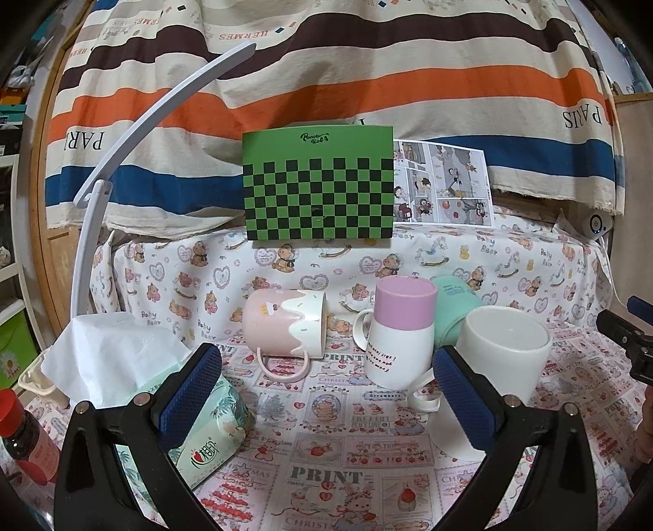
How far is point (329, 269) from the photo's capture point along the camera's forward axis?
31.5 centimetres

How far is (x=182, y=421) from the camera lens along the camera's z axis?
0.214ft

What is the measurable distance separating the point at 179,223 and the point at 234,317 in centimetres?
16.5

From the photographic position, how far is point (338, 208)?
10.92 inches

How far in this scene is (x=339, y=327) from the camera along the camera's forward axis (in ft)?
1.141

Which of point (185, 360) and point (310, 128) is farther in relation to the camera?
point (310, 128)

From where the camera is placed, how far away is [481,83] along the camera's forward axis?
0.296 metres

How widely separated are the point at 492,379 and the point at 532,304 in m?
0.320

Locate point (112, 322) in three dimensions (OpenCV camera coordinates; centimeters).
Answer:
(-18.0, 4.2, 15.2)

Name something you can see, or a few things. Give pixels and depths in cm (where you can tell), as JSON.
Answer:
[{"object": "tissue pack", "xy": [196, 425]}, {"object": "pink band", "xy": [405, 306]}, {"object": "red-capped bottle", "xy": [25, 441]}, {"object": "pink cup", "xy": [286, 323], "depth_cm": 26.5}, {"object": "green checkered box", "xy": [318, 184], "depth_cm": 26.8}, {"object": "plain white cup", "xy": [500, 351], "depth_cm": 11.9}]

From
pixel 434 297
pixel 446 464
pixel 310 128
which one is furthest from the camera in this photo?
pixel 310 128

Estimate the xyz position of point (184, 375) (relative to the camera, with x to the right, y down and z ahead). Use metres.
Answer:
(-0.052, 0.038, 0.076)

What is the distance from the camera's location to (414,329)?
224 millimetres

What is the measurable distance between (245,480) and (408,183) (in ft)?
1.457

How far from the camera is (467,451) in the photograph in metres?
0.137

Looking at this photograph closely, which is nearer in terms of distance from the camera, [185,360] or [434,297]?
[185,360]

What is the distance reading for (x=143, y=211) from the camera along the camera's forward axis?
11.71 inches

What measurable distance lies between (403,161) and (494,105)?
0.744 feet
